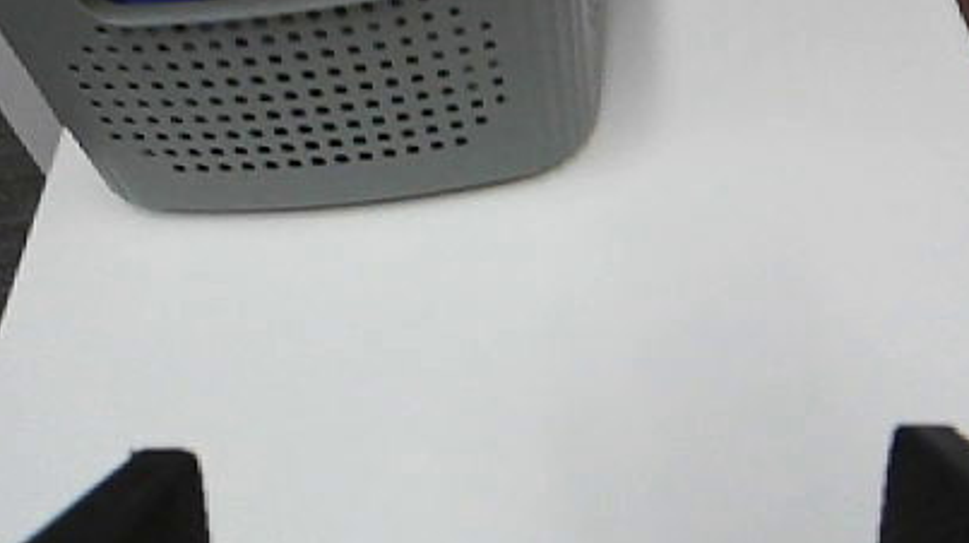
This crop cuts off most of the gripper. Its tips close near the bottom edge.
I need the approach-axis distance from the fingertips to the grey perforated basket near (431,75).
36 cm ahead.
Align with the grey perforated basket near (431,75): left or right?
Easy: left.
